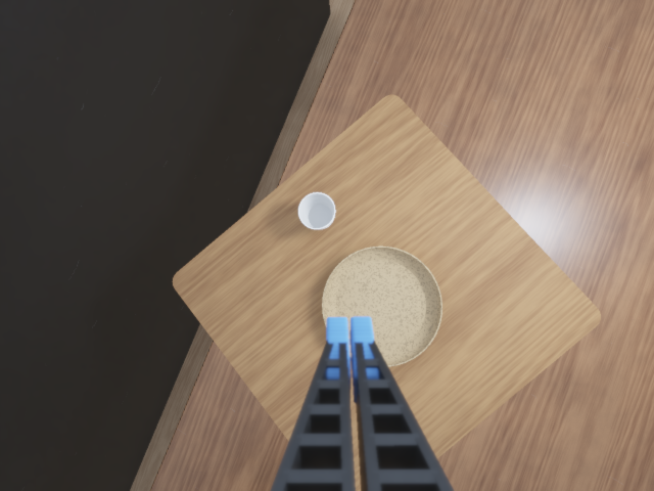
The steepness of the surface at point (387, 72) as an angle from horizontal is 0 deg.
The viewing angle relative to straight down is 7 deg.
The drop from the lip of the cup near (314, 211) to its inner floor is 4 centimetres.
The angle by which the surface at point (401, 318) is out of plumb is 90 deg.
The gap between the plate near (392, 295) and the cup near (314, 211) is 5 centimetres.
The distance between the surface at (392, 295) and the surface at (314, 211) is 16 centimetres.
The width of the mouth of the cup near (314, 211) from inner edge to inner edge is 5 centimetres.
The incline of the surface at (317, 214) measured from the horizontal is 0 deg.
